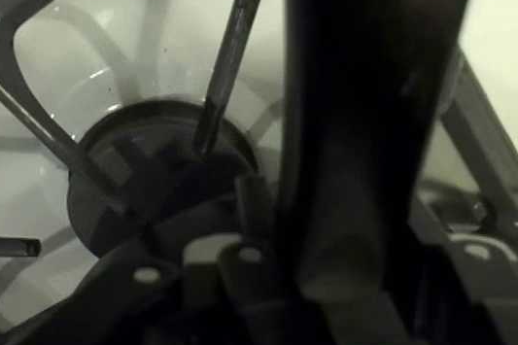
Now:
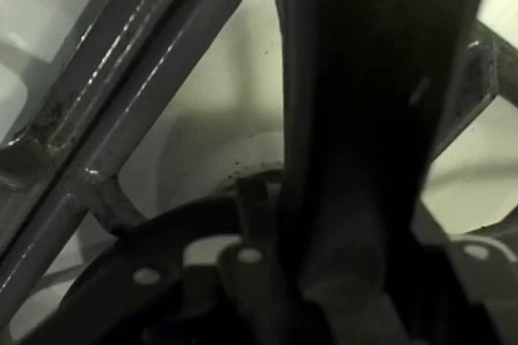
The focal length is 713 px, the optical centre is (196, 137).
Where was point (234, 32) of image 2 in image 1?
hidden
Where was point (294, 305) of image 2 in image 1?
on the gripper
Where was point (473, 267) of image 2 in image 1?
on the gripper
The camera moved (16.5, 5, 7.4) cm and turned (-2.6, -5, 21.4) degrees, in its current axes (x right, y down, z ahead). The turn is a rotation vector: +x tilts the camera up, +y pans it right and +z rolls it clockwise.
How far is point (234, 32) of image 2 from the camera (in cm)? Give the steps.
In image 1: hidden, so can't triangulate
Depth ≈ 28.2 cm
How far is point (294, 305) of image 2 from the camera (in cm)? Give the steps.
In image 1: it moves with the camera, so can't triangulate
Depth ≈ 10.4 cm
